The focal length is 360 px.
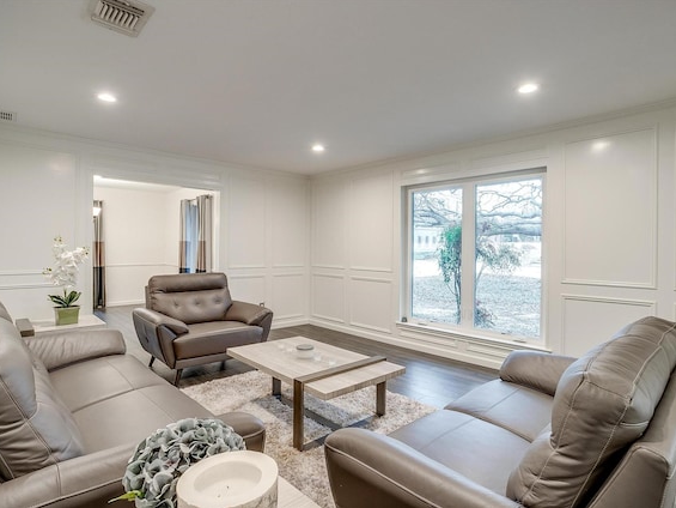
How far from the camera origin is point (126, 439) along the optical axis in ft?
4.81

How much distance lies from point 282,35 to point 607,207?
306 centimetres

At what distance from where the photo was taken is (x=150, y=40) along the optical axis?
2116mm

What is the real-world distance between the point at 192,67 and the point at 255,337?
8.07 ft

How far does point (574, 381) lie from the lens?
910 millimetres

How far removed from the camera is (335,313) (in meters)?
5.72

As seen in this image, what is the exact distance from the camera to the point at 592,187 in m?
3.28

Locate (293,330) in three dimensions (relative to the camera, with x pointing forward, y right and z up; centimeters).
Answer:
(564, -69, -119)

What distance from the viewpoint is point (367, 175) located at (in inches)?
205

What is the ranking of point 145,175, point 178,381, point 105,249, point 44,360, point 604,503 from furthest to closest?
point 105,249 → point 145,175 → point 178,381 → point 44,360 → point 604,503

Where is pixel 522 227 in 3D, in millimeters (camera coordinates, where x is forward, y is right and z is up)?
(3834, 1963, 289)

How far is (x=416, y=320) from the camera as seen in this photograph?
4762mm

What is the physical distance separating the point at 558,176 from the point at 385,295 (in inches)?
97.9

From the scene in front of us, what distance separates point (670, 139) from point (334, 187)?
3.94m

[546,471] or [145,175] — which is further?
[145,175]

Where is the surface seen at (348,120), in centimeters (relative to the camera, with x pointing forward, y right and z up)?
(341, 10, 127)

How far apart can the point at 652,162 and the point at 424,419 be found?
296cm

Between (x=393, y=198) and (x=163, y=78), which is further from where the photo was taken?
(x=393, y=198)

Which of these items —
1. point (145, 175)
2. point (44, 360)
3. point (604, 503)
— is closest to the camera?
point (604, 503)

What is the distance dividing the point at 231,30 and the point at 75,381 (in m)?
2.17

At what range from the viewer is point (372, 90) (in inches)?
109

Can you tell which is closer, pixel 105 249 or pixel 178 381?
pixel 178 381

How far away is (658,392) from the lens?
1001 millimetres
